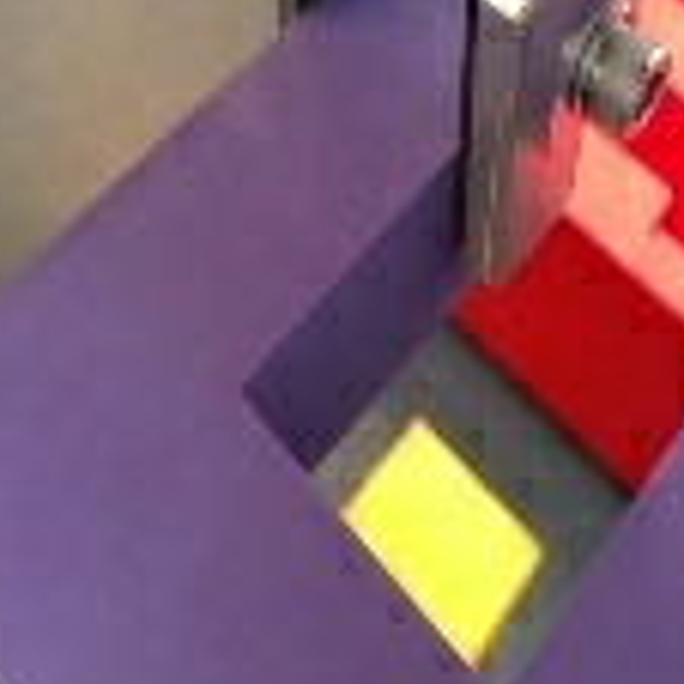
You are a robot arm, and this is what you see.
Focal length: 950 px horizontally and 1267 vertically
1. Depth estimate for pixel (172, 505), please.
around 6.1 inches
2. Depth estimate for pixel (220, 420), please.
around 6.3 inches
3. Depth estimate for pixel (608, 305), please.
around 9.7 inches
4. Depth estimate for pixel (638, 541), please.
around 5.9 inches
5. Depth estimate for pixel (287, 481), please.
around 6.1 inches
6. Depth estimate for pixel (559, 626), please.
around 5.7 inches
